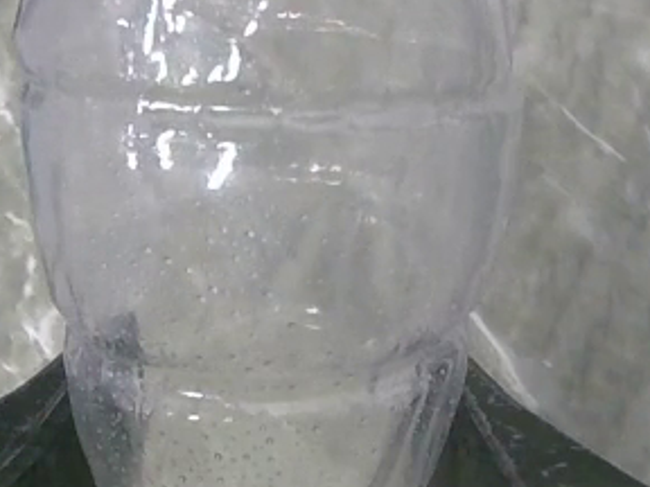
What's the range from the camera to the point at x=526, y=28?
About 13.4 inches.
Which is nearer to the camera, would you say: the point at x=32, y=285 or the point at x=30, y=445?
The point at x=30, y=445.
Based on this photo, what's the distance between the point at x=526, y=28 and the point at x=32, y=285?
About 9.0 inches.
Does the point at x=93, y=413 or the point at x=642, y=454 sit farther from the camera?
The point at x=642, y=454.
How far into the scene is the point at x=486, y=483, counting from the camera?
About 3.3 inches.
